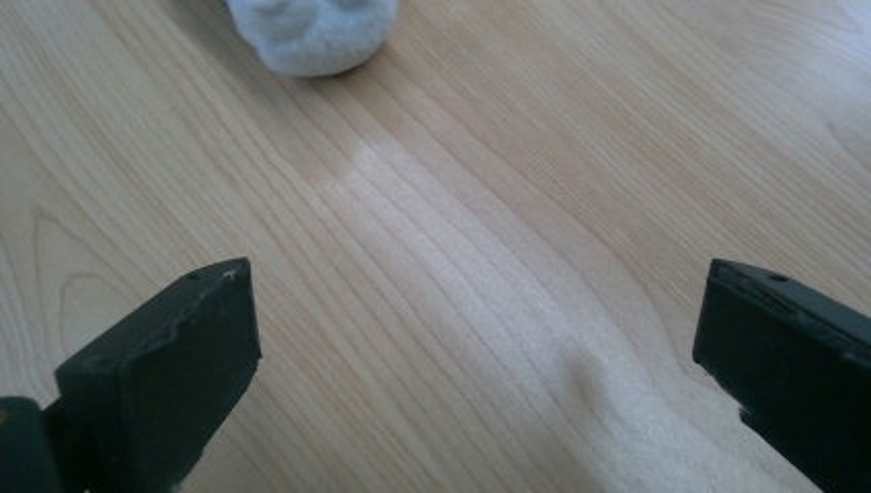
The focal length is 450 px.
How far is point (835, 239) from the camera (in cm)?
14.4
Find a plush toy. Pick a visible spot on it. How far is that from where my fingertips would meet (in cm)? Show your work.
Where the fingertips would meet: at (470, 272), depth: about 11.2 cm
Plush toy: at (313, 35), depth: about 14.3 cm
Ahead = object depth - fingertip depth = 14.3 - 11.2 = 3.1 cm
Right of the fingertips: about -4.8 cm
Down from the fingertips: about -7.4 cm
Straight-line distance = sqrt(ahead^2 + right^2 + down^2) = sqrt(3.1^2 + (-4.8)^2 + (-7.4)^2) = 9.3 cm
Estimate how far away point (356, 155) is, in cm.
15.8
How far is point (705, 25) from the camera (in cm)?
18.0
